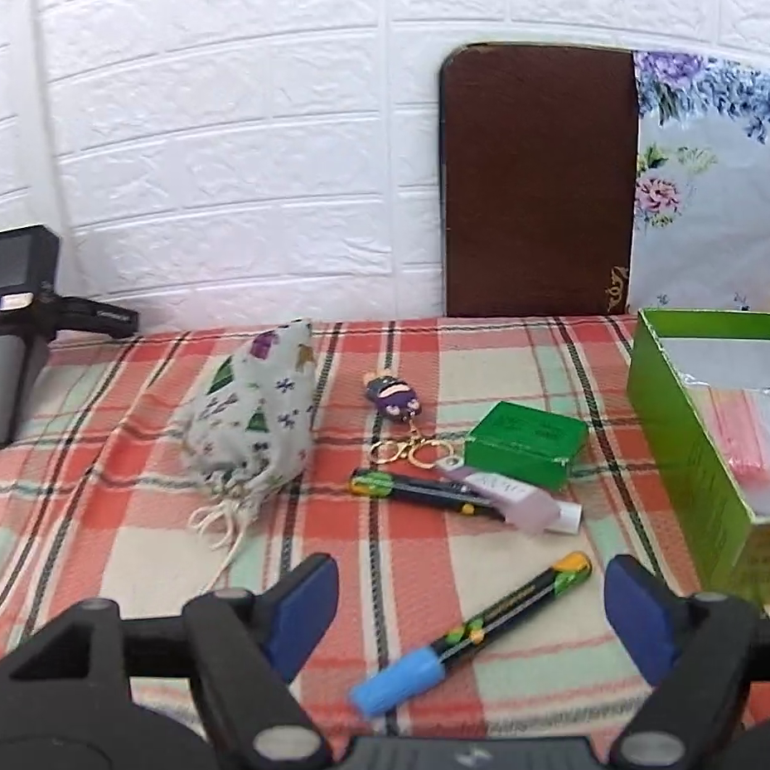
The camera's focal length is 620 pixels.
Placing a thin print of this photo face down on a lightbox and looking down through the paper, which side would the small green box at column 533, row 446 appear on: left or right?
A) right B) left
B

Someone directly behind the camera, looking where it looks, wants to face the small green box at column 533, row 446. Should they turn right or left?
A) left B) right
B

